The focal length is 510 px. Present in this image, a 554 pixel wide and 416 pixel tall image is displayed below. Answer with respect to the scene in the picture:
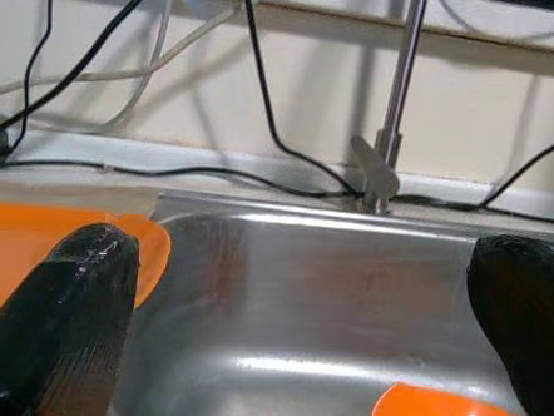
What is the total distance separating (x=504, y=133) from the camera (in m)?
0.619

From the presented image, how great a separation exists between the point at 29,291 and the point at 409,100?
22.60 inches

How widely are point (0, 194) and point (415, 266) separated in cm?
40.3

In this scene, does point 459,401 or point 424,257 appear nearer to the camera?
point 459,401

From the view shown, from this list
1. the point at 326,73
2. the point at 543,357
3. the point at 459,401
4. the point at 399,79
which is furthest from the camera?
the point at 326,73

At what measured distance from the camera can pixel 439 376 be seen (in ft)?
1.810

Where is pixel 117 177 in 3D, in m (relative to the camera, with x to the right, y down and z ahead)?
(-0.173, -0.034, 0.539)

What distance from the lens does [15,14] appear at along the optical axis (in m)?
0.515

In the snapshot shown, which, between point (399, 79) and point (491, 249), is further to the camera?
point (399, 79)

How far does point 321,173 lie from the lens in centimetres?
59.6

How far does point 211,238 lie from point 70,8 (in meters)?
0.288

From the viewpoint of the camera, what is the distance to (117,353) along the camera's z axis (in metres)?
0.090

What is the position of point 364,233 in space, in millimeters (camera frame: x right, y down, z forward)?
(90, 26, 522)

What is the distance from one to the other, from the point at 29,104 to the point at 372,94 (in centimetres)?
37.9

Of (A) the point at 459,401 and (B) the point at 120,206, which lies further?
(A) the point at 459,401

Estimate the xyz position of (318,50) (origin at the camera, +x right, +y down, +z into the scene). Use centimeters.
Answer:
(4.7, -17.8, 56.5)

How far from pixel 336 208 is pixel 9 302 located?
0.502m

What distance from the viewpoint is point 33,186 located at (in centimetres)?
43.9

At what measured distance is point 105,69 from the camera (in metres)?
0.539

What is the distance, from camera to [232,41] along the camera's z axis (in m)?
0.552

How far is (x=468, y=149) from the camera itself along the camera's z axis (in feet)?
2.034

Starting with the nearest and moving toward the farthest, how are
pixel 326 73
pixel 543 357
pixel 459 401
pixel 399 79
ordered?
1. pixel 543 357
2. pixel 459 401
3. pixel 399 79
4. pixel 326 73

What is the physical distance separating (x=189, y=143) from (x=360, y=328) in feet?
0.932
